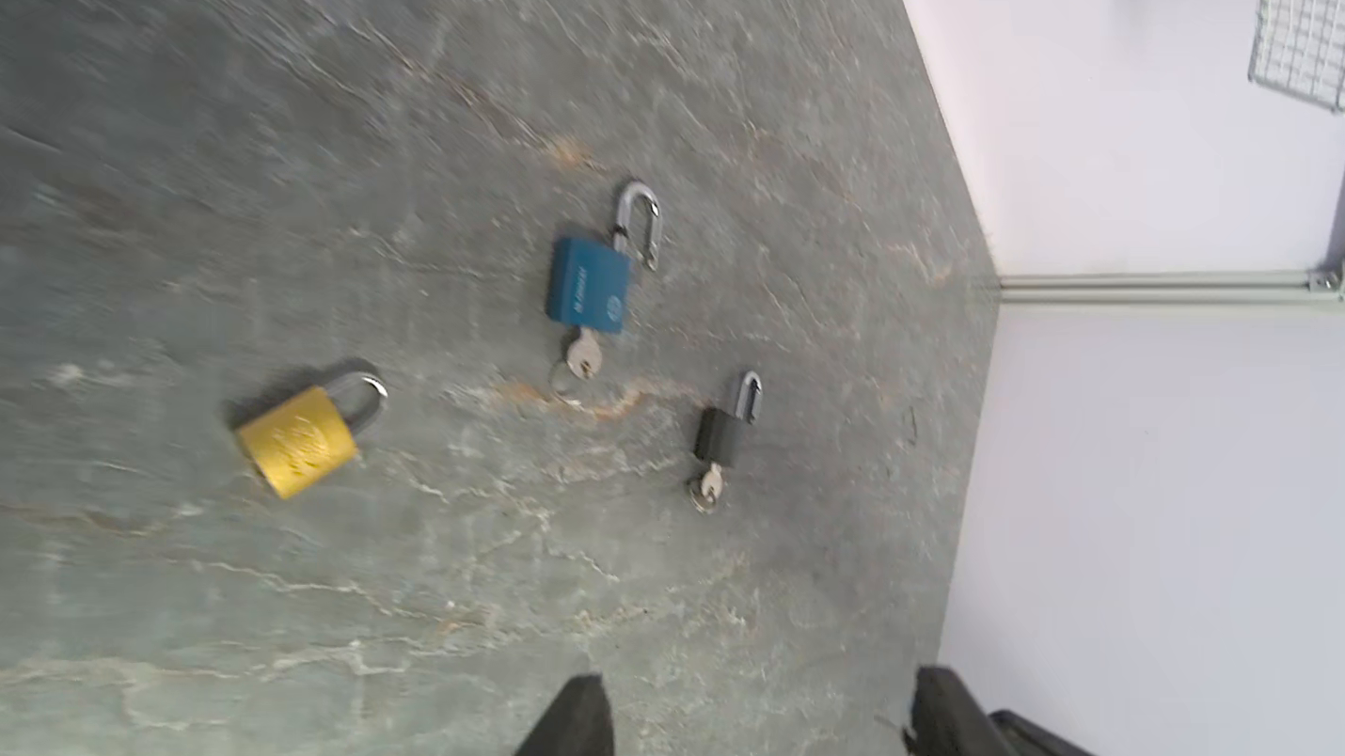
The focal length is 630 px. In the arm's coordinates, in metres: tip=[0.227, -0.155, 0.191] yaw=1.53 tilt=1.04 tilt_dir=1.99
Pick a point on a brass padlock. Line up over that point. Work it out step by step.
Brass padlock: pixel (302, 439)
Spot straight below the gripper: (246, 508)
Error right in the picture ≈ 0.011 m
Error up in the picture ≈ 0.019 m
Picture right, in the arm's axes = (cos(yaw), sin(yaw)) = (cos(1.53), sin(1.53)) = (0.041, 0.999)
Picture up, in the arm's axes = (-sin(yaw), cos(yaw)) = (-0.999, 0.041)
Move = error right × picture right + error up × picture up = 0.011 × (0.041, 0.999) + 0.019 × (-0.999, 0.041) = (-0.019, 0.012) m
New position = tip + move = (0.227, -0.155) + (-0.019, 0.012) = (0.208, -0.143) m
Length of the move = √((-0.019)² + 0.012²) = 0.022 m
Lined up before the move (within 0.02 m)? 0.022 ≥ 0.02, so no
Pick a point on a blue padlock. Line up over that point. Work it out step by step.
Blue padlock: pixel (591, 271)
Spot straight below the gripper: (246, 508)
Error right in the picture ≈ 0.122 m
Error up in the picture ≈ 0.071 m
Picture right, in the arm's axes = (cos(yaw), sin(yaw)) = (cos(1.53), sin(1.53)) = (0.041, 0.999)
Picture up, in the arm's axes = (-sin(yaw), cos(yaw)) = (-0.999, 0.041)
Move = error right × picture right + error up × picture up = 0.122 × (0.041, 0.999) + 0.071 × (-0.999, 0.041) = (-0.066, 0.125) m
New position = tip + move = (0.227, -0.155) + (-0.066, 0.125) = (0.161, -0.030) m
Length of the move = √((-0.066)² + 0.125²) = 0.141 m
Lined up before the move (within 0.02 m)? 0.141 ≥ 0.02, so no
